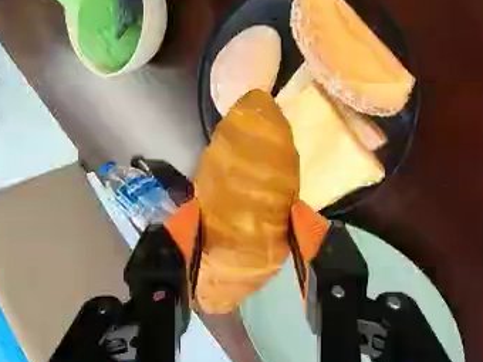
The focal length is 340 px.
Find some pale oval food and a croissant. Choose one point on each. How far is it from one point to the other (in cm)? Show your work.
Pale oval food: pixel (246, 67), depth ~ 35.3 cm
Croissant: pixel (246, 181), depth ~ 16.8 cm
Offset across the image ~ 9.8 cm
Depth offset = 35.3 - 16.8 = 18.5 cm
Straight-line distance = sqrt(offset across the image**2 + depth offset**2) = sqrt(9.8**2 + 18.5**2) = 20.9 cm
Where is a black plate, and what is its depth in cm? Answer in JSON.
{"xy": [264, 4], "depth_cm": 37.3}
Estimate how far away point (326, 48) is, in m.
0.29
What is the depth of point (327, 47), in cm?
29.2
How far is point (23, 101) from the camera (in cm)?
224.3
